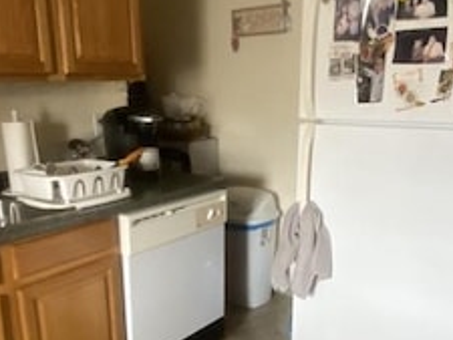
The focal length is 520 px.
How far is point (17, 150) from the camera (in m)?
2.078
